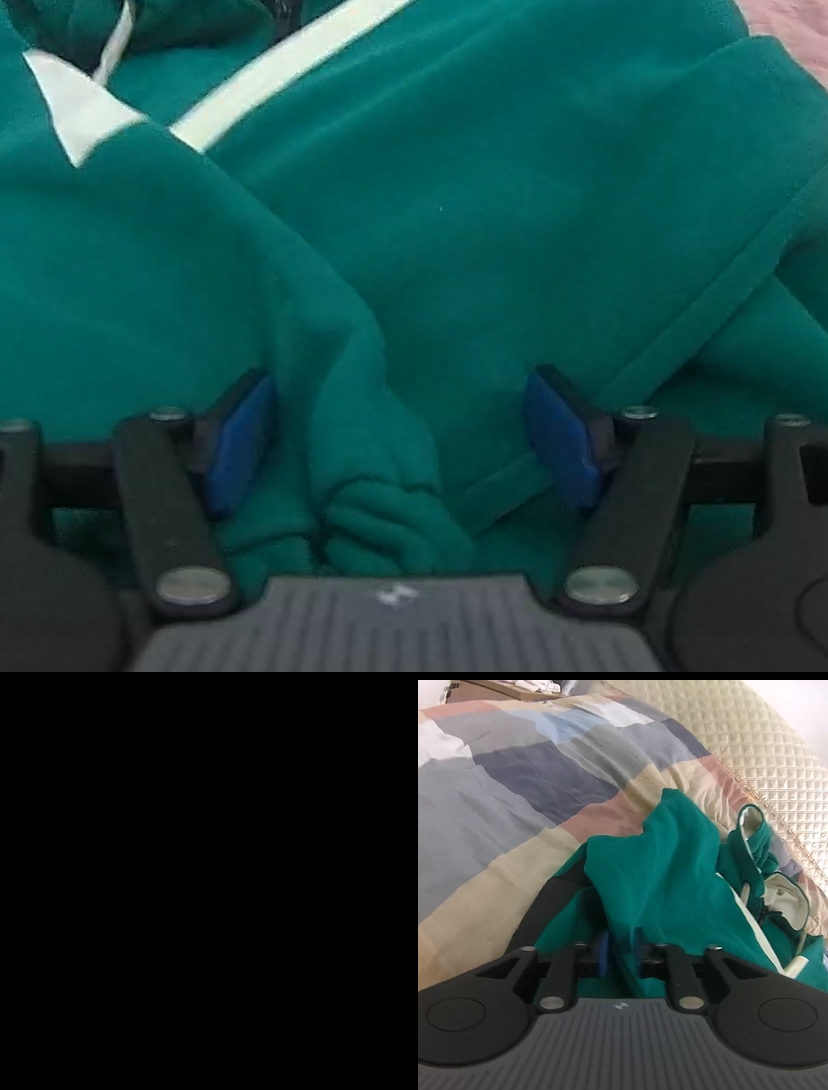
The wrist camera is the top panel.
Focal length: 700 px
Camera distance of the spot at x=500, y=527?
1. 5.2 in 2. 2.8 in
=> 1.
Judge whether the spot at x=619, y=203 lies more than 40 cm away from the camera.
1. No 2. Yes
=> 1.
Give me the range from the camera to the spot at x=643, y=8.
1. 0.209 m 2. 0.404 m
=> 1.
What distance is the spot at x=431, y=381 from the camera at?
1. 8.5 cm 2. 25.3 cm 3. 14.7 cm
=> 3.
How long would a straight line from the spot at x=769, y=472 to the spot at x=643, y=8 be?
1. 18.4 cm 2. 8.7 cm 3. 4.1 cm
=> 1.
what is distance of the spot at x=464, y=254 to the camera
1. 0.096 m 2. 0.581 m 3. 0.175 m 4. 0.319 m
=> 3.
